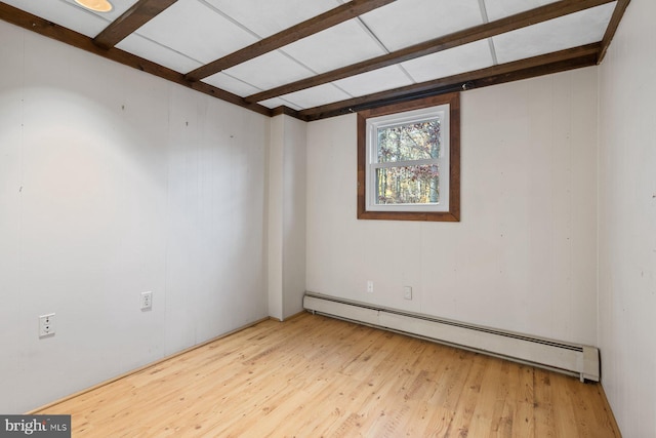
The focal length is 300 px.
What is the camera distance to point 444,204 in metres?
2.84

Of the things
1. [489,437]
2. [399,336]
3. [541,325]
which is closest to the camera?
[489,437]

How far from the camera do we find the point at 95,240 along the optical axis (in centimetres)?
210

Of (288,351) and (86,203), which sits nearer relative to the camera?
(86,203)

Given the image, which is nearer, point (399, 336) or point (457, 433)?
point (457, 433)

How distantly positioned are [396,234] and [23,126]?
114 inches

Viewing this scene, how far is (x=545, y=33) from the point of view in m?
1.93

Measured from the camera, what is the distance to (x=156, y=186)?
95.9 inches

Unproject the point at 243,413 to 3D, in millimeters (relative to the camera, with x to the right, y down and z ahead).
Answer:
(-511, 1177, 1842)

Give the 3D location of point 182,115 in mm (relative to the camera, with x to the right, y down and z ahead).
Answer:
(-1248, -891, 2621)

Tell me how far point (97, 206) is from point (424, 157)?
8.94ft

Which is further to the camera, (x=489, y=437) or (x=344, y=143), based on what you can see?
(x=344, y=143)

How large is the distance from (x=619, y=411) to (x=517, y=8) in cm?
229

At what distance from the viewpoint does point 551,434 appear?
1665mm

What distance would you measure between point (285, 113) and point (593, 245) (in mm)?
3013

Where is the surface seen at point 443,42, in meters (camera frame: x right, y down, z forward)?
(0.76, -1.17, 2.02)

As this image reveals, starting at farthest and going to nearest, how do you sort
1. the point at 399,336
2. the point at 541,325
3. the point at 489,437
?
the point at 399,336 → the point at 541,325 → the point at 489,437

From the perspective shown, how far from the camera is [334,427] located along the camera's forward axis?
1732 millimetres

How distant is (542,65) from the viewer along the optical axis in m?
2.32

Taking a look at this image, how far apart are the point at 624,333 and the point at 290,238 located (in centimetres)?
278

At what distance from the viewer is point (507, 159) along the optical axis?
252 centimetres

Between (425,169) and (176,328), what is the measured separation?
2670mm

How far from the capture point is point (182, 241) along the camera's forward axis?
8.64ft
